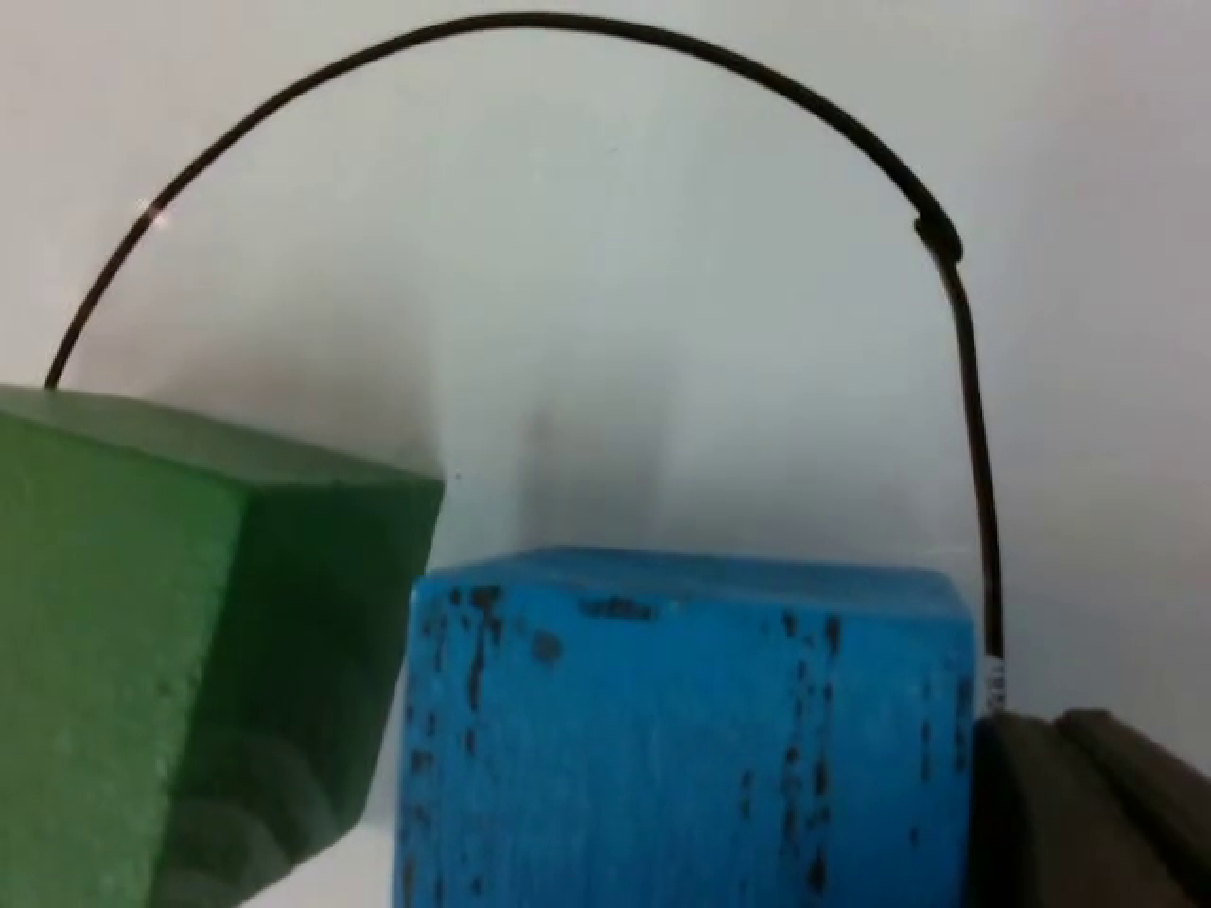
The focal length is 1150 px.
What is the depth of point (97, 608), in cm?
11.2
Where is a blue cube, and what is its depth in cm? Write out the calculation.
Position in the image: (691, 727)
Endpoints: (403, 728), (973, 728)
Apparent size = 973 - 403 = 570 px
Actual size: about 4.8 cm
Depth = focal length * actual size / apparent size = 1150 * 4.8 / 570 = 9.7 cm
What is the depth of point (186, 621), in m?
0.111
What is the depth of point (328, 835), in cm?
14.6
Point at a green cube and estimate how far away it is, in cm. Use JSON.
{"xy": [180, 646], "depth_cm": 11.1}
